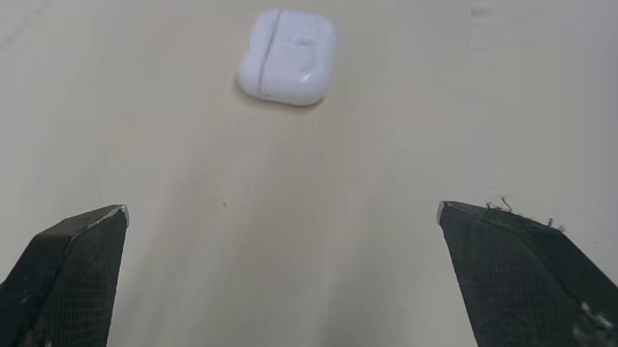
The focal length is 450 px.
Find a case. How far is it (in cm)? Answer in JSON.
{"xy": [287, 55], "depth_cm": 21.8}
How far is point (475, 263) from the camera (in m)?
0.086
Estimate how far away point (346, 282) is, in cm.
17.1
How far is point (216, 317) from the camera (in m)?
0.166
